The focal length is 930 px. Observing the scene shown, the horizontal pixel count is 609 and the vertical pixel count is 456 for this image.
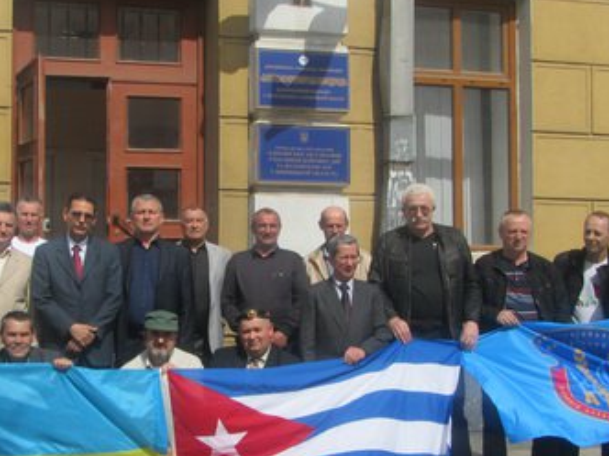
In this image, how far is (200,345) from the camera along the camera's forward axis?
617 centimetres

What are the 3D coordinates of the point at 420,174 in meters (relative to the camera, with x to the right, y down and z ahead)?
(1.10, -0.50, 8.98)

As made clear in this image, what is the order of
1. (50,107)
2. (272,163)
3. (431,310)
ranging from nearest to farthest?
(431,310) → (272,163) → (50,107)

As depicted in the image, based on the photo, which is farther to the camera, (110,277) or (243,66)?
(243,66)

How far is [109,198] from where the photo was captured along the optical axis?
7.88 meters

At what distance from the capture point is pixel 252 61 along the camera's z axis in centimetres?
787

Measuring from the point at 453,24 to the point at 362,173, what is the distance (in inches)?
74.5

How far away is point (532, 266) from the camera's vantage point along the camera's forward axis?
6.10 meters

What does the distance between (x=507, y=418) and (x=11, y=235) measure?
10.7ft

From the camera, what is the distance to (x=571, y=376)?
579 centimetres

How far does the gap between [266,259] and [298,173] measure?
6.25 feet

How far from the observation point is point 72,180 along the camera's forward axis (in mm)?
9179

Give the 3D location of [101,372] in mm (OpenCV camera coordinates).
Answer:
(-1139, 815, 5107)

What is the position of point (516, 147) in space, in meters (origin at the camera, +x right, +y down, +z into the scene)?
(2.00, -0.76, 9.04)

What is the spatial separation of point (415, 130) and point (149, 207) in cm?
356

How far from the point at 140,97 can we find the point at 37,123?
1302mm

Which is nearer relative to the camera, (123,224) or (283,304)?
(283,304)

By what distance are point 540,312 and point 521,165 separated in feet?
10.4

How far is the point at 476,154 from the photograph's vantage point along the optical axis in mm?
9215

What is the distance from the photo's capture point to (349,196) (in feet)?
26.6

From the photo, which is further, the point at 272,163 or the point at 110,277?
the point at 272,163

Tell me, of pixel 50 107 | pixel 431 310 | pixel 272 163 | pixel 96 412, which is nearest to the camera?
pixel 96 412

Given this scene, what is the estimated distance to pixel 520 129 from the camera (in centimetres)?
900
